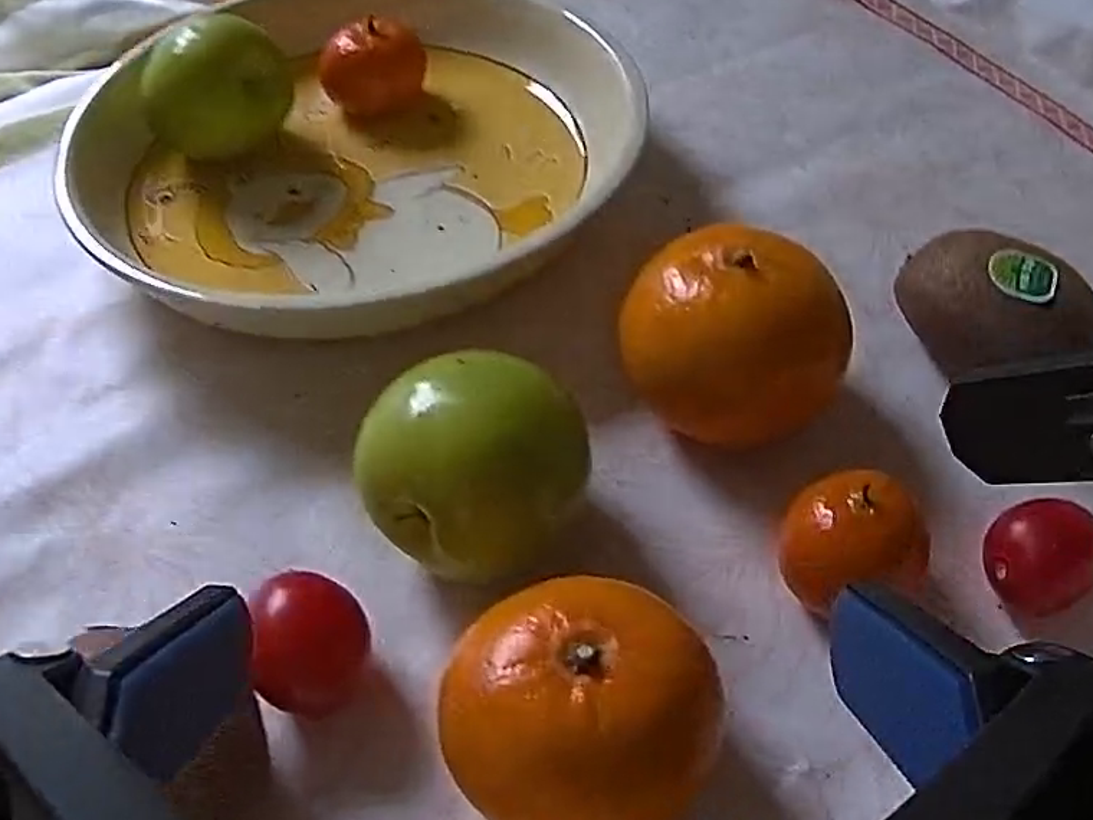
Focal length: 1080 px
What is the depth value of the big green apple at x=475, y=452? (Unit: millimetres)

240

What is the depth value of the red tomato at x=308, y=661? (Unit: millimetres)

226

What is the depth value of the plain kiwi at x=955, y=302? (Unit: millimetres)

293

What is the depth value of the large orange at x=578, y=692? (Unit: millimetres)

197

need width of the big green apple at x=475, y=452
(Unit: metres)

0.050

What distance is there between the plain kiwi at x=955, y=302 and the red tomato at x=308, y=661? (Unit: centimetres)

20.0

